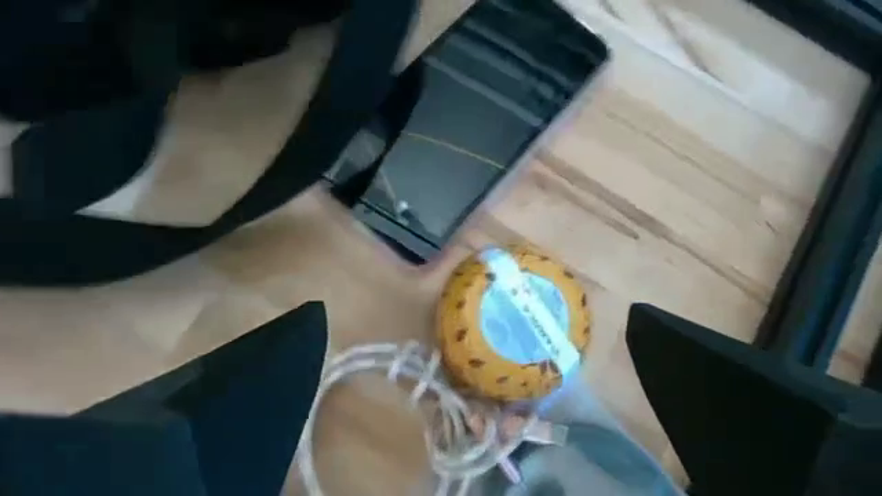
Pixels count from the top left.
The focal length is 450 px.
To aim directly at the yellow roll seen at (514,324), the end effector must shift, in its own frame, down.
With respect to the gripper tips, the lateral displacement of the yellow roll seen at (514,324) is 0.7 inches right.
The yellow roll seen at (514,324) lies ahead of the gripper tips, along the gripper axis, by 1.9 inches.
